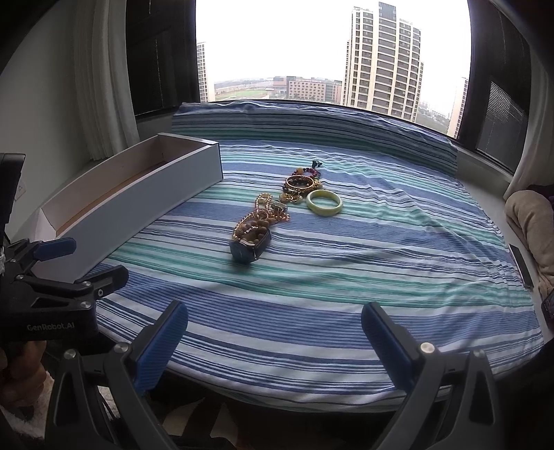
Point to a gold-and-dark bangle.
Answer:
(299,182)

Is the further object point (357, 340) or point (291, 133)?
point (291, 133)

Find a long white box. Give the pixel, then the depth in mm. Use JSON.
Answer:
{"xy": [138, 197], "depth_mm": 341}

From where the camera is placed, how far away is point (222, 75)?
770mm

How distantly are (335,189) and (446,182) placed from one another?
487mm

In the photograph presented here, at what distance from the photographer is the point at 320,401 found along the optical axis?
169mm

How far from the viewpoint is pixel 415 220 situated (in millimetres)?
404

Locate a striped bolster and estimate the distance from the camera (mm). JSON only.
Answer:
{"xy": [312, 128], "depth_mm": 705}

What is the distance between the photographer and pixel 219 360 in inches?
8.08

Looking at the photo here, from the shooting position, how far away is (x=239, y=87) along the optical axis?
80.1cm

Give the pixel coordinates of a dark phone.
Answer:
(521, 261)

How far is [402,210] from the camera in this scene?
1.413 ft

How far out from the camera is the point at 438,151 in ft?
2.05

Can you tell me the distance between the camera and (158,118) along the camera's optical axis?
777 millimetres

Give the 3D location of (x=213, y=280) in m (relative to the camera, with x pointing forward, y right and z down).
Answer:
(0.292, -0.092, 0.079)

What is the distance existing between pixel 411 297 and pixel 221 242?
0.32 meters

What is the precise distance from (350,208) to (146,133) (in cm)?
96.0

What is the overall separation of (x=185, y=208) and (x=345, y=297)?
354mm

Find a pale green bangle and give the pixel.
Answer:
(324, 202)

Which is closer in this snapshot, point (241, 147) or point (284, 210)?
point (284, 210)

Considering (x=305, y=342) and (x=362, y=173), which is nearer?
(x=305, y=342)

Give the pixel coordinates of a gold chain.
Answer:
[260,218]

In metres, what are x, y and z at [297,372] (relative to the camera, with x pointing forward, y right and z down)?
(0.196, 0.024, 0.164)
